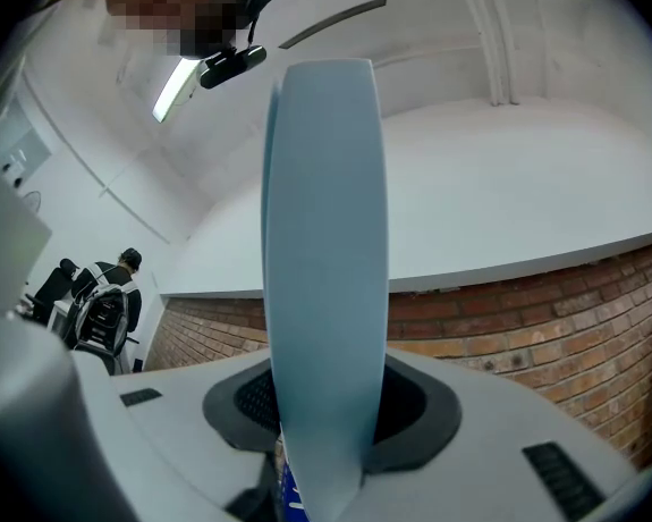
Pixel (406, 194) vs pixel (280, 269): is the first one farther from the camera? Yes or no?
yes

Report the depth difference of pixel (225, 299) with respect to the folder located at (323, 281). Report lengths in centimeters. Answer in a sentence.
Relative to the camera, pixel (225, 299) is deeper than the folder located at (323, 281) by 96.2 centimeters.

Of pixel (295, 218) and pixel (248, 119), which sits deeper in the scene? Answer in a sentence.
Measured from the camera, the farther of pixel (295, 218) and pixel (248, 119) is pixel (248, 119).

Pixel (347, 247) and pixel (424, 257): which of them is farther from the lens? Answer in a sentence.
Of the two, pixel (347, 247) and pixel (424, 257), the farther is pixel (424, 257).

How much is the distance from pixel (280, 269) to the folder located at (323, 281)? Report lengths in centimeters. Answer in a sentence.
The 3D distance between pixel (280, 269) and the folder located at (323, 281) comes to 1.8 centimeters.

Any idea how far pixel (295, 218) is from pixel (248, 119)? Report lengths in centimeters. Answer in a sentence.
The Euclidean distance from pixel (295, 218) to pixel (248, 119) measures 201.6 centimeters.

